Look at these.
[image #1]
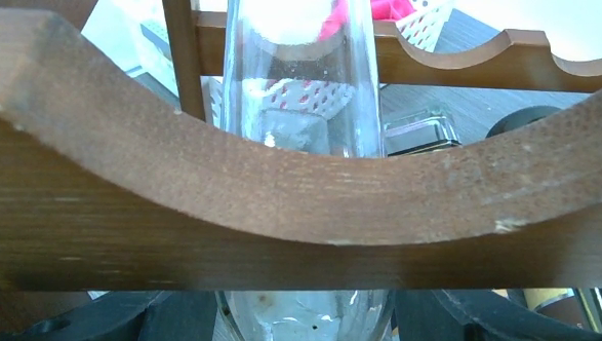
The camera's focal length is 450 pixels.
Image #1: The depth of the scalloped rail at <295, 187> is 5.8cm.
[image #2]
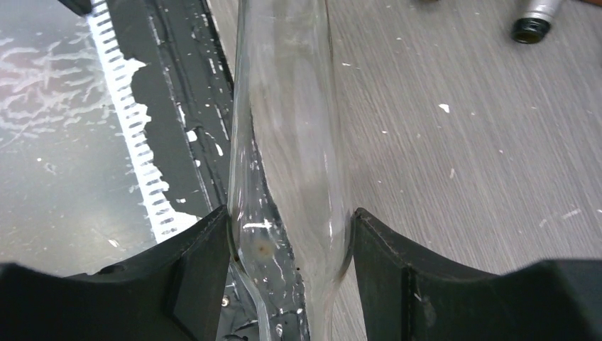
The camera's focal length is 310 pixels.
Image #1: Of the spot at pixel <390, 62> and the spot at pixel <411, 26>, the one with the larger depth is the spot at pixel <411, 26>.
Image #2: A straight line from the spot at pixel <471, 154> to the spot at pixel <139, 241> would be 35.2cm long.
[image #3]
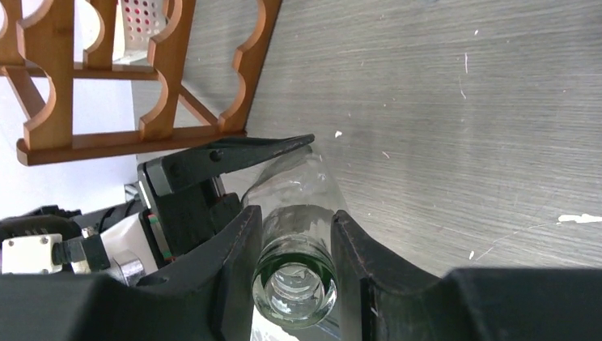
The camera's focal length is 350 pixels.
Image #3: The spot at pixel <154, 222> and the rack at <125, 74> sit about 43.9cm from each other.
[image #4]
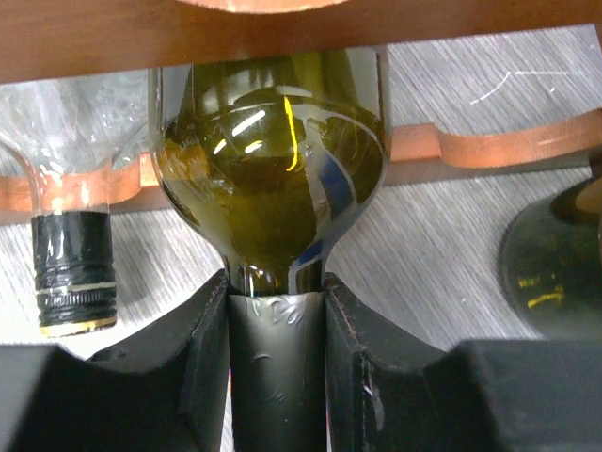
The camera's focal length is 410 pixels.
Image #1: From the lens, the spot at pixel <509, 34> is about 27.3cm away.
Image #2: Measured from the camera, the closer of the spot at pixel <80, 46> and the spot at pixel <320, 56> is the spot at pixel <320, 56>.
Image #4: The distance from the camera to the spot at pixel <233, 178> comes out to 10.0cm.
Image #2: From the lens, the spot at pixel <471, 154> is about 29.7cm away.
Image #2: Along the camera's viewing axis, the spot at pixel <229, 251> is 12.9cm out.
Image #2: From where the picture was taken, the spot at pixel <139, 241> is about 32.7cm away.
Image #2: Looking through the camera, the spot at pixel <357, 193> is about 30.8cm away.
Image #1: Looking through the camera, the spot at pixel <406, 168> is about 6.0cm away.
